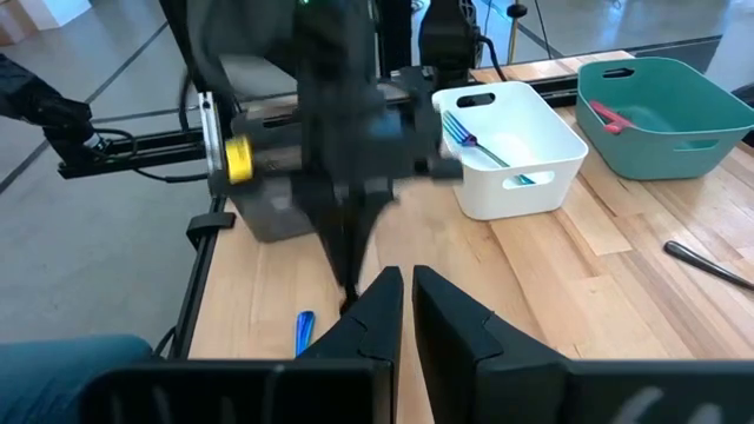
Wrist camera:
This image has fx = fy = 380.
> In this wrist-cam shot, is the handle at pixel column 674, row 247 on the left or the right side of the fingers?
To bring the tool in line with the handle at pixel column 674, row 247, nudge it right.
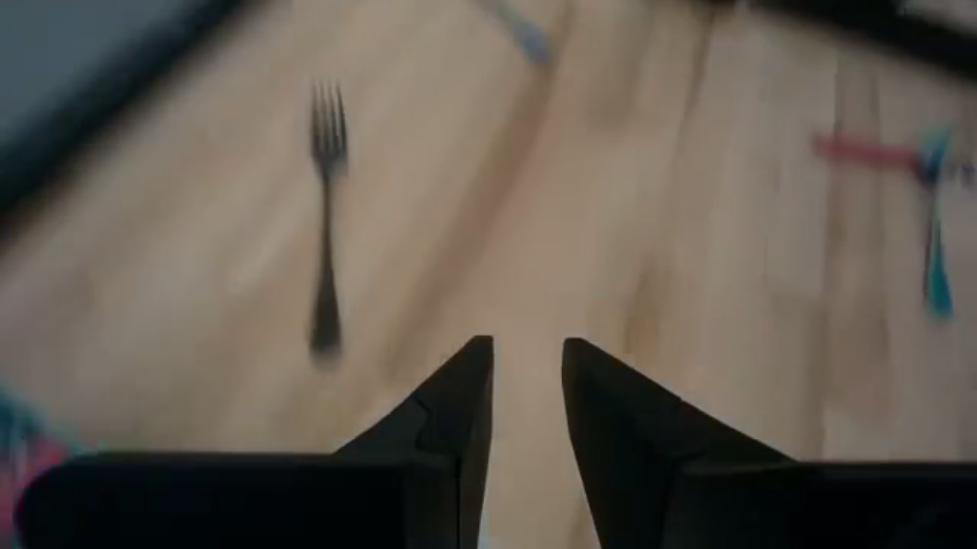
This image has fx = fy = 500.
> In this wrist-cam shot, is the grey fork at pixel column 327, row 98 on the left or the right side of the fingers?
To bring the tool in line with the grey fork at pixel column 327, row 98, nudge it left.
